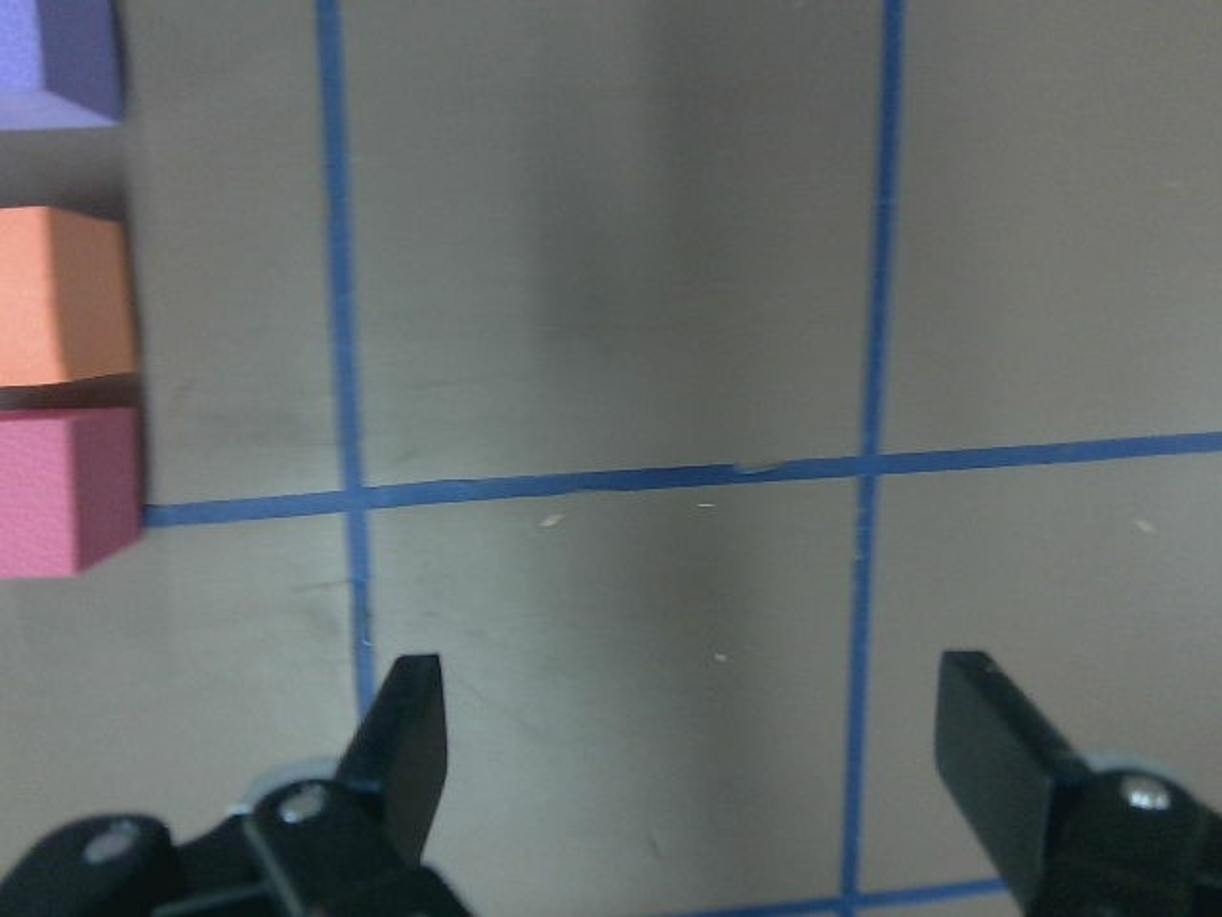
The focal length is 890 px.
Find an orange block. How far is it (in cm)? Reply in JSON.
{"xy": [65, 281], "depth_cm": 32.3}
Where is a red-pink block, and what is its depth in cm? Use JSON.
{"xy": [69, 463], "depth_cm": 32.8}
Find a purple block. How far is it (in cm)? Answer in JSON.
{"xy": [58, 42], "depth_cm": 30.4}
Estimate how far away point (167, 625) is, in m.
0.400
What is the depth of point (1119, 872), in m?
0.083
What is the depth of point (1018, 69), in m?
0.401
